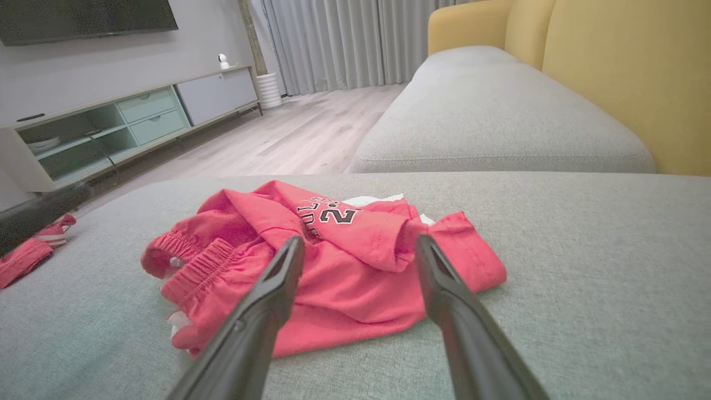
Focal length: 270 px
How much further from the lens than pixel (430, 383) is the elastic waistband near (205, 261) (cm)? 3.1
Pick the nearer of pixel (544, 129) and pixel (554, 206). pixel (554, 206)
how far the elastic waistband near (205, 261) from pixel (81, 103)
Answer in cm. 240.8
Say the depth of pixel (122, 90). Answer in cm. 192.4
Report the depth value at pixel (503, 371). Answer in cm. 5.7
